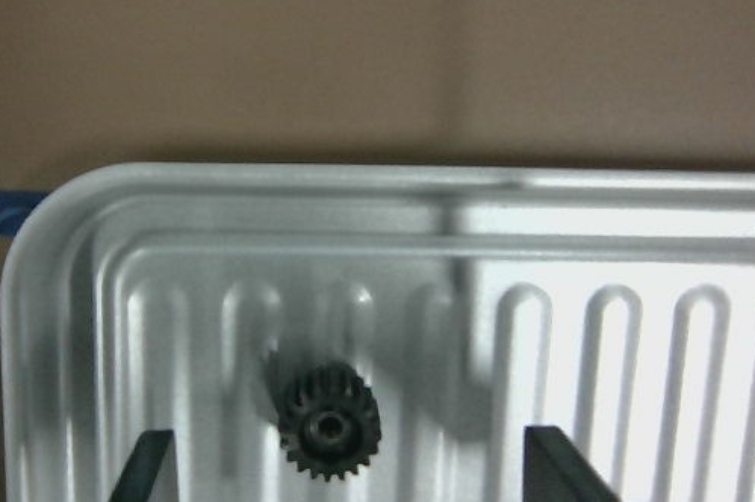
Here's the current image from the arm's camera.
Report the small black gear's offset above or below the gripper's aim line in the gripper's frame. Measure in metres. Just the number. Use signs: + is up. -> +0.012
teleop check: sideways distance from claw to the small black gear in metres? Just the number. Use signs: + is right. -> -0.004
